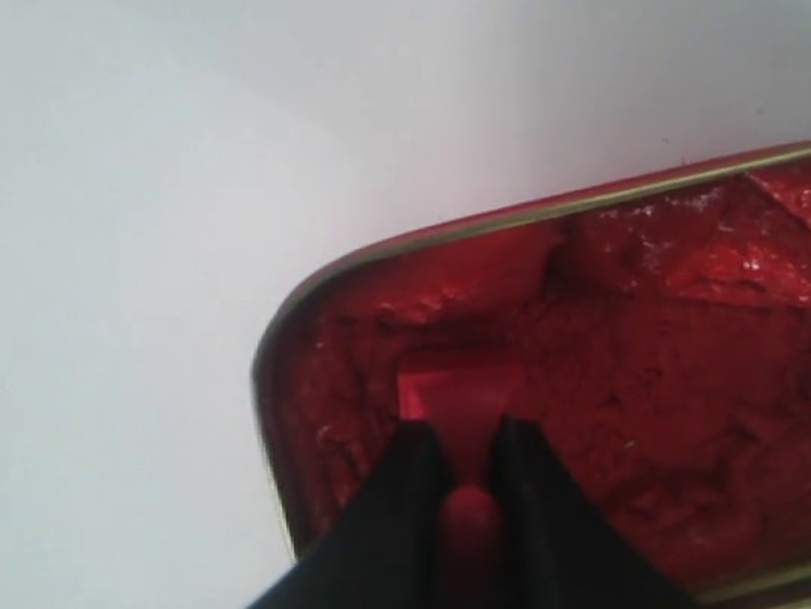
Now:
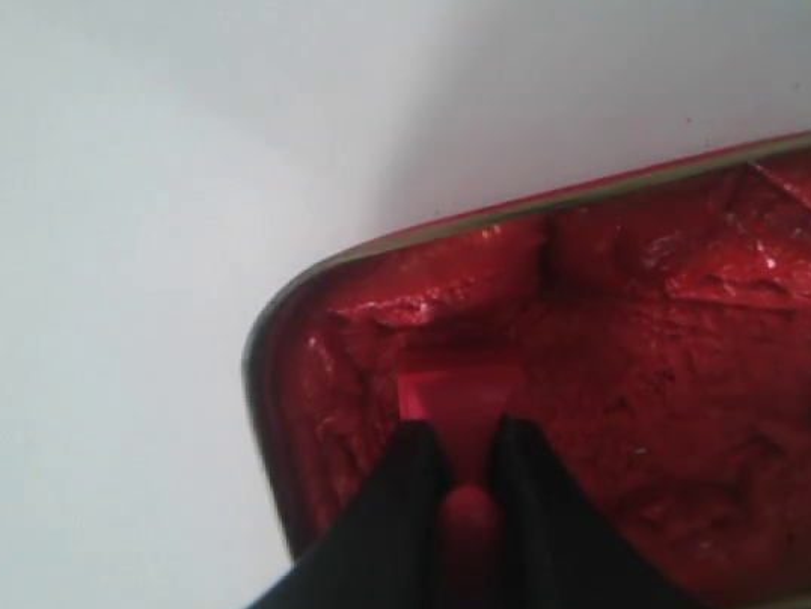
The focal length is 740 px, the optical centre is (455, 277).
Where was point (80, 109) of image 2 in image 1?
[121, 127]
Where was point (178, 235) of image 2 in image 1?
[209, 244]
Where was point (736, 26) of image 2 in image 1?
[717, 61]
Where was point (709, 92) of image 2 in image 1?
[693, 119]
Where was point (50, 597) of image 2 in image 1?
[77, 584]
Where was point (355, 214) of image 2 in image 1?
[373, 225]
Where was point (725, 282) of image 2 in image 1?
[713, 282]
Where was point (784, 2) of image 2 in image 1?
[759, 40]
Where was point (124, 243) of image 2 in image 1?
[158, 250]
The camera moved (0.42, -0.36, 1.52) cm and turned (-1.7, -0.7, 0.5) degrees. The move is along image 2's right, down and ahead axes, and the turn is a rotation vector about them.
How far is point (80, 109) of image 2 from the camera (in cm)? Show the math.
Same point in image 1: (121, 127)
Lens distortion: small
Without the rotation = (121, 127) rotated by (1.7, 0.7, -0.5) degrees = (128, 108)
Disparity in x = 128 - 80 = 48 px
Pixels from centre = 128 - 455 = -327 px
Depth = (focal length * move right - pixels from centre * move ahead) / disparity = (740 * 0.42 - (-327) * 1.52) / 48 = (310.8 - (-497.04)) / 48 = 807.84 / 48 = 16.8 cm
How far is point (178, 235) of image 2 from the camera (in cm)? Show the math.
Same point in image 1: (209, 244)
Lens distortion: small
Without the rotation = (209, 244) rotated by (1.7, 0.7, -0.5) degrees = (218, 224)
Disparity in x = 218 - 178 = 40 px
Pixels from centre = 218 - 455 = -237 px
Depth = (focal length * move right - pixels from centre * move ahead) / disparity = (740 * 0.42 - (-237) * 1.52) / 40 = (310.8 - (-360.24)) / 40 = 671.04 / 40 = 16.8 cm
